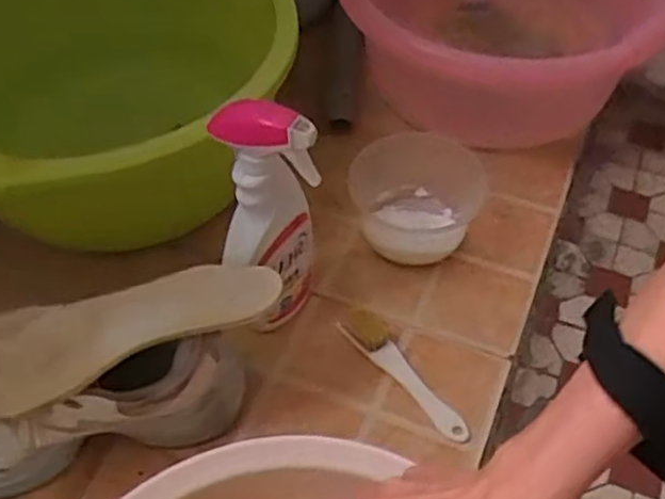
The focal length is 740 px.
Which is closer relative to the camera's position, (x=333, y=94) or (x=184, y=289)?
(x=184, y=289)

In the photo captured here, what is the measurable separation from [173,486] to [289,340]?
0.235 meters

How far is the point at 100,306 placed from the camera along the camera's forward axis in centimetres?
57.6

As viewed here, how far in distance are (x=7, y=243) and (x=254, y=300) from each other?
0.336 m

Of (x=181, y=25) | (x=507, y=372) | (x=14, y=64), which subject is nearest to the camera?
(x=507, y=372)

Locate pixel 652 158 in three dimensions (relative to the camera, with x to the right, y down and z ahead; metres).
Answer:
(0.381, -0.108, 0.870)

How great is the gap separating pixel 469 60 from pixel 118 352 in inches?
17.19

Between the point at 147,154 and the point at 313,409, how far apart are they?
0.264 meters

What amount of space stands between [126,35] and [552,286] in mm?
563

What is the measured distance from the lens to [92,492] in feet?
2.042

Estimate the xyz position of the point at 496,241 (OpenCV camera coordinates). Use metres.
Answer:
(0.174, -0.009, 0.783)

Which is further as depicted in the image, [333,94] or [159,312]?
[333,94]

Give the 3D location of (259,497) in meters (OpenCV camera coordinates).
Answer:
(-0.051, 0.174, 0.520)

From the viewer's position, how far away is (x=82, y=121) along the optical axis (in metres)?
1.035

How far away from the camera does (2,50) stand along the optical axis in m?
0.913

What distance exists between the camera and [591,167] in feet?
2.821

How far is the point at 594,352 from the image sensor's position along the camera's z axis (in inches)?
14.84

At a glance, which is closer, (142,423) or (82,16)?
(142,423)

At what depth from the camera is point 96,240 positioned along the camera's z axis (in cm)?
73.0

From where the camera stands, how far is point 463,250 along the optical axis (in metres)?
0.768

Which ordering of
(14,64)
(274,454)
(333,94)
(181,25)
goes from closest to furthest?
1. (274,454)
2. (181,25)
3. (14,64)
4. (333,94)

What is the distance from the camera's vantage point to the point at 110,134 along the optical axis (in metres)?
1.059

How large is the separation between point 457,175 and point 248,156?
0.324m
